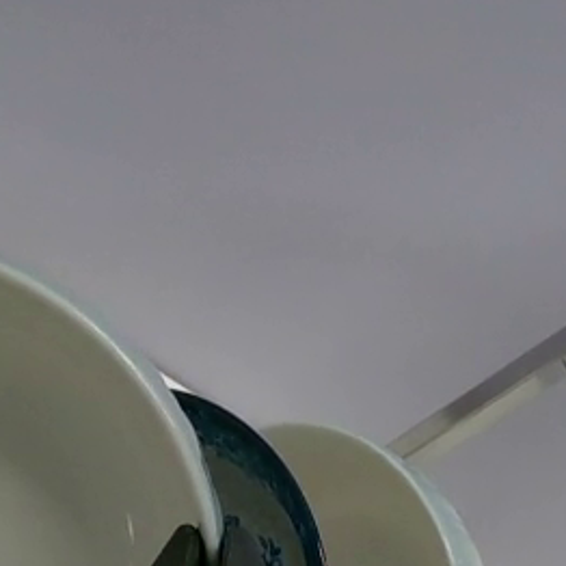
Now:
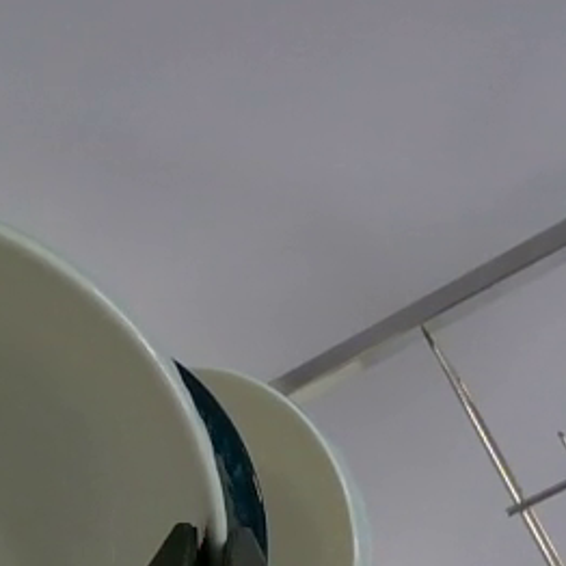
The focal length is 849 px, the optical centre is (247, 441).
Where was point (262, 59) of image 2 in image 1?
[378, 107]
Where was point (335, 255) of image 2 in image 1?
[484, 298]
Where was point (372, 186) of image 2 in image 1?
[515, 221]
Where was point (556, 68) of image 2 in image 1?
out of view
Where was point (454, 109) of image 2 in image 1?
out of view
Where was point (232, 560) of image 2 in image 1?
on the gripper
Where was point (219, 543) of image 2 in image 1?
on the gripper
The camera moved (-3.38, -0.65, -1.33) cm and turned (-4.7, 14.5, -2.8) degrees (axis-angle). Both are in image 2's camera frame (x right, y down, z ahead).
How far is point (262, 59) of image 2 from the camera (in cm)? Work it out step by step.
Match in image 1: (378, 107)
Lens distortion: small
Without the rotation = (378, 107) rotated by (4.7, -14.5, 2.8) degrees = (181, 29)
Parallax in x = 181 - 262 = -81 px
Pixels from centre = 181 - 247 = -66 px
Depth = (focal length * move right - pixels from centre * move ahead) / parallax = (849 * (-3.38) - (-66) * (-1.33)) / (-81) = (-2869.62 - 87.78) / (-81) = -2957.4 / (-81) = 36.5 cm
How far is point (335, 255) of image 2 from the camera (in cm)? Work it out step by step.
Match in image 1: (484, 298)
Lens distortion: small
Without the rotation = (484, 298) rotated by (4.7, -14.5, 2.8) degrees = (273, 238)
Parallax in x = 273 - 335 = -62 px
Pixels from centre = 273 - 247 = 26 px
Depth = (focal length * move right - pixels from centre * move ahead) / parallax = (849 * (-3.38) - 26 * (-1.33)) / (-62) = (-2869.62 - (-34.58)) / (-62) = -2835.04 / (-62) = 45.7 cm
